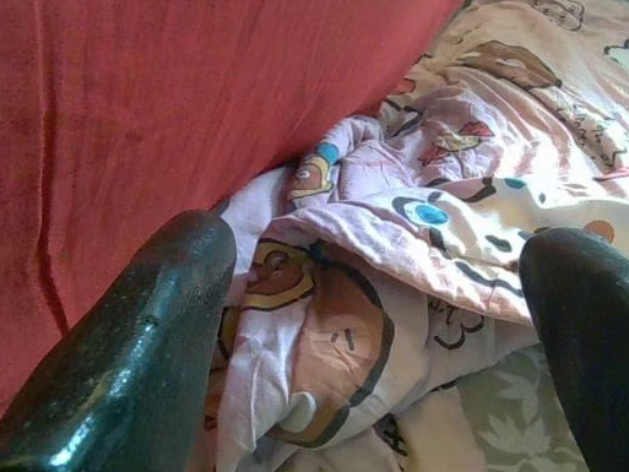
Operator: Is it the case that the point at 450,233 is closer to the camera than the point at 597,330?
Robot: nope
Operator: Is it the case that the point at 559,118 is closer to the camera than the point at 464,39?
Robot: yep
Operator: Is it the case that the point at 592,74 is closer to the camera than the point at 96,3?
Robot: nope
